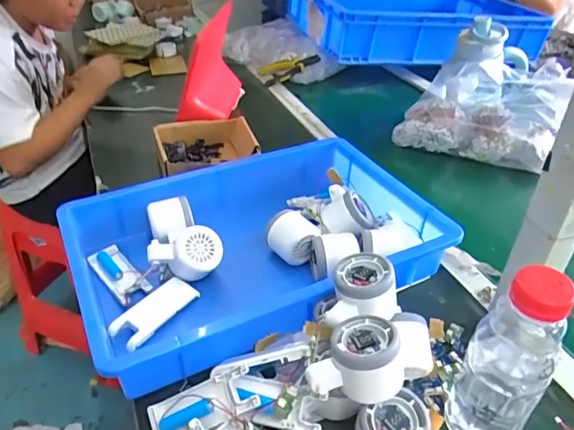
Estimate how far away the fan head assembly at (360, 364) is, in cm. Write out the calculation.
Edges: (305, 372), (403, 372)
True size ≈ 8.5 cm
Apparent size = 403 - 305 = 98 px
Focal length ≈ 470 px
Distance from the camera = focal length * true size / apparent size = 470 * 8.5 / 98 = 40.8 cm
